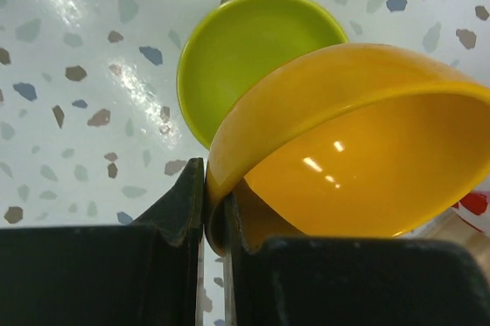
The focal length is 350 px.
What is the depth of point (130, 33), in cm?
25.5
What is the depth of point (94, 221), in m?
0.301
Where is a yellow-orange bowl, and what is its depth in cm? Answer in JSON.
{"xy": [360, 138], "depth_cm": 16.1}
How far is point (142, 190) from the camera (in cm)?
29.4
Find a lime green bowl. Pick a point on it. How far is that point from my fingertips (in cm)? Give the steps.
Where the fingertips would meet: pixel (213, 163), depth ~ 14.9 cm
Lime green bowl: pixel (261, 29), depth ~ 22.8 cm
Forward = object depth - fingertip depth = 22.8 - 14.9 = 7.9 cm
Right of the fingertips ~ 3.1 cm
Down from the fingertips ~ -7.9 cm
Distance = sqrt(forward**2 + right**2 + down**2) = sqrt(7.9**2 + 3.1**2 + (-7.9)**2) = 11.6 cm
